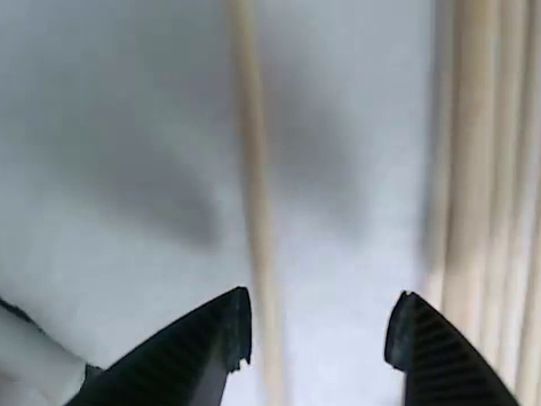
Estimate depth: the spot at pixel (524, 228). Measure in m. About 0.150m.
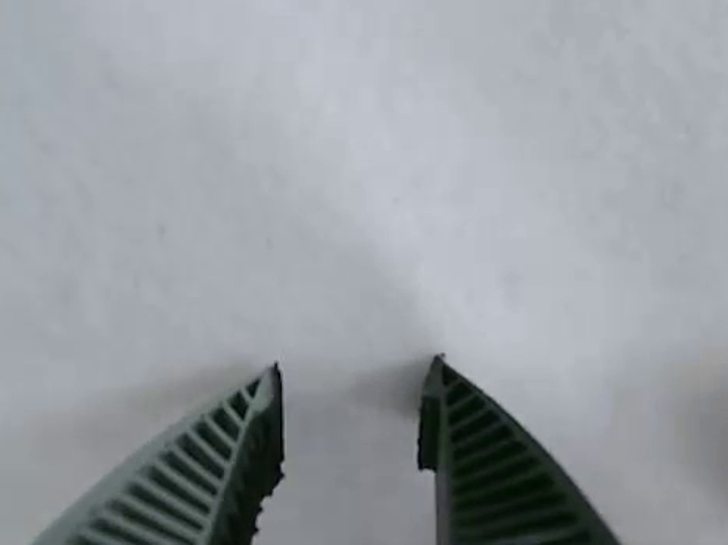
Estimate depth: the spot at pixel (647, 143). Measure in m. About 0.120m.
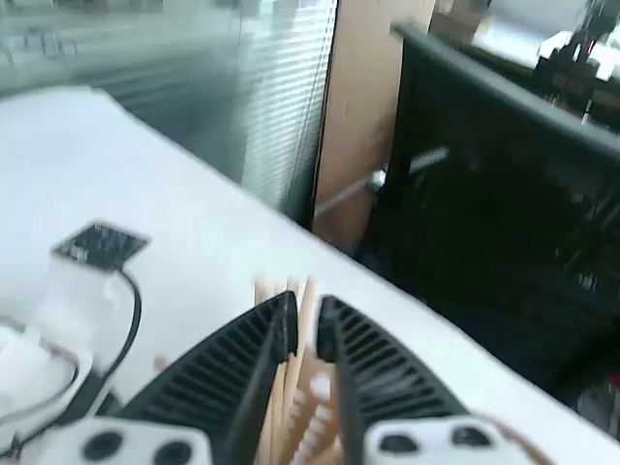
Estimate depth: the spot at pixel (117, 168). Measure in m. About 0.533m.
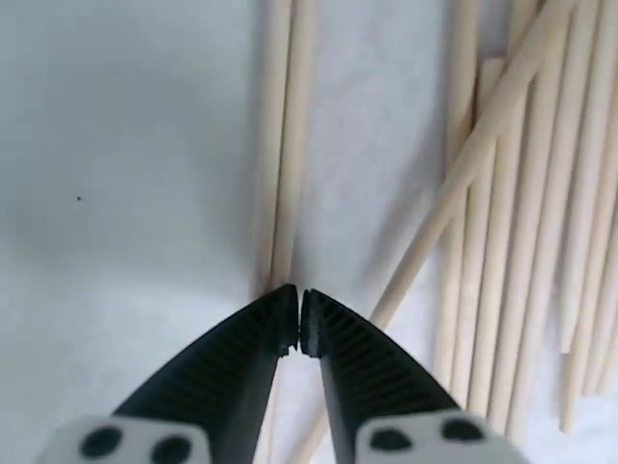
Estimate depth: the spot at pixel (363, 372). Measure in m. About 0.096m.
